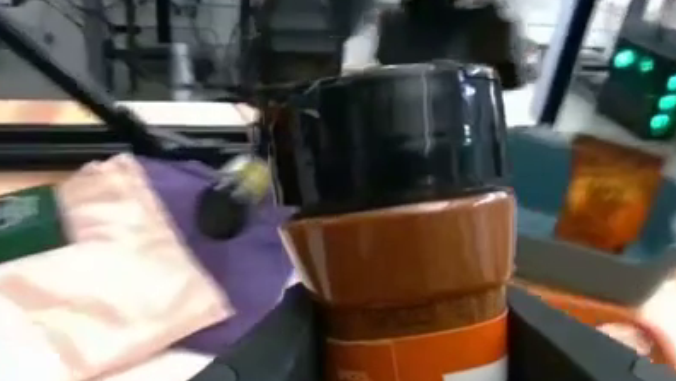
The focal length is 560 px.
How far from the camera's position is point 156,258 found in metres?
0.42

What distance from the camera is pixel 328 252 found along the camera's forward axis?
0.282 ft

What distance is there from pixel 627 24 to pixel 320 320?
4217 mm

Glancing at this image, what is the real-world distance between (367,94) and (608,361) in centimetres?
5.0

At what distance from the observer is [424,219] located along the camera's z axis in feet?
0.27

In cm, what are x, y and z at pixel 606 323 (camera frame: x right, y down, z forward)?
(17.8, 8.8, 36.1)

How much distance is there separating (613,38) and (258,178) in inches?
165.25

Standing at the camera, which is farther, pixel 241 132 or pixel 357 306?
pixel 241 132

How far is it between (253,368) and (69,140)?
596 millimetres

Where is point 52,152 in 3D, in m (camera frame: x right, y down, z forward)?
(-0.288, -0.037, 0.568)

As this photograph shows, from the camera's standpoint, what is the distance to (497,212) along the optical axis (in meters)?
0.09

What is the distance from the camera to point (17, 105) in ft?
2.29

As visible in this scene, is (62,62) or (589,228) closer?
(589,228)

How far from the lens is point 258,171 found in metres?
0.51

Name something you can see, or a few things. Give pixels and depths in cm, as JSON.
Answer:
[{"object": "amber-orange jar", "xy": [412, 339], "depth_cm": 8.3}, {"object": "dark lid", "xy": [391, 135], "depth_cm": 8.4}]

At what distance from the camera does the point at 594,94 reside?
13.031ft

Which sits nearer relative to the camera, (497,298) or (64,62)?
(497,298)

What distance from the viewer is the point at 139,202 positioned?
48.1 cm
